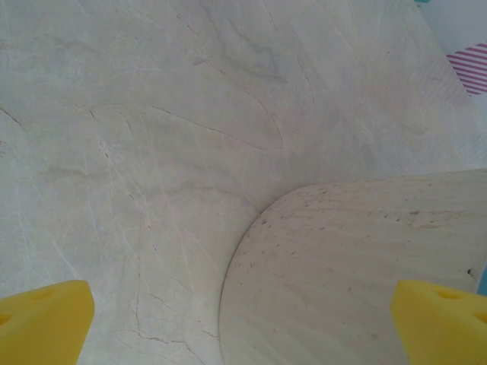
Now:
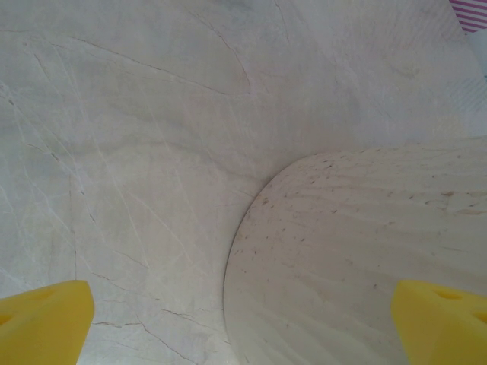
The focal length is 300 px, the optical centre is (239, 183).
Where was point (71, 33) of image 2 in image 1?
[152, 103]
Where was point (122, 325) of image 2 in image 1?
[170, 342]
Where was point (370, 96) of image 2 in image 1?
[383, 151]
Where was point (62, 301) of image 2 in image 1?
on the gripper
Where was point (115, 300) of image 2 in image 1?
[165, 319]
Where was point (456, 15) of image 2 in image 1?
[461, 80]
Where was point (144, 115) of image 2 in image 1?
[199, 165]
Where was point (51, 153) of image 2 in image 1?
[129, 195]
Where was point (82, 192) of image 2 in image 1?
[149, 226]
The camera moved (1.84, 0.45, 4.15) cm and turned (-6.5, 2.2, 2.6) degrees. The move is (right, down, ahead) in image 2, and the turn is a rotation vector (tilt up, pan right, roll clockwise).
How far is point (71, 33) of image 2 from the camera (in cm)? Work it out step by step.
In image 1: (152, 103)
Lens distortion: small
Without the rotation = (152, 103) rotated by (6.5, -2.2, -2.6) degrees = (131, 69)
Shift in x = 131 - 71 = 60 px
Pixels from centre = 131 - 239 = -108 px
Depth = (focal length × move right - pixels from centre × move ahead) / shift = (300 × 1.84 - (-108) × 4.15) / 60 = (552 - (-448.2)) / 60 = 1000.2 / 60 = 16.7 cm
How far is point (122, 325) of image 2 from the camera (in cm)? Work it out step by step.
In image 1: (170, 342)
Lens distortion: small
Without the rotation = (170, 342) rotated by (6.5, -2.2, -2.6) degrees = (168, 305)
Shift in x = 168 - 122 = 46 px
Pixels from centre = 168 - 239 = -71 px
Depth = (focal length × move right - pixels from centre × move ahead) / shift = (300 × 1.84 - (-71) × 4.15) / 46 = (552 - (-294.65)) / 46 = 846.65 / 46 = 18.4 cm
